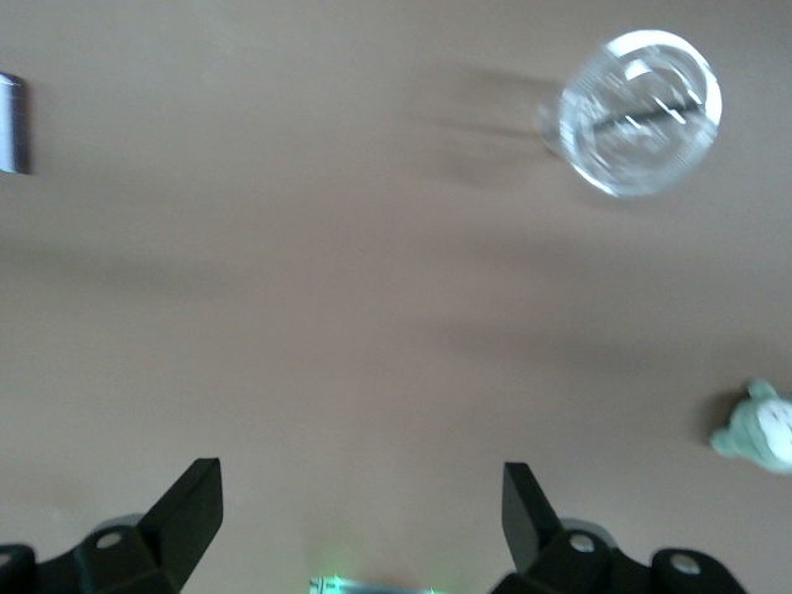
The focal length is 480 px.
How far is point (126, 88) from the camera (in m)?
0.432
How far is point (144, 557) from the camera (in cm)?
10.3
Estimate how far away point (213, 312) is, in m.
0.510
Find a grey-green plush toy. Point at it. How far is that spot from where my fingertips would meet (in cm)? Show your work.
Where the fingertips would meet: pixel (367, 473), depth: about 16.4 cm
Grey-green plush toy: pixel (757, 427), depth: about 49.6 cm
Forward = object depth - fingertip depth = 49.6 - 16.4 = 33.2 cm
Right of the fingertips: about 38.6 cm
Down from the fingertips: about 7.5 cm
Distance = sqrt(forward^2 + right^2 + down^2) = sqrt(33.2^2 + 38.6^2 + 7.5^2) = 51.5 cm
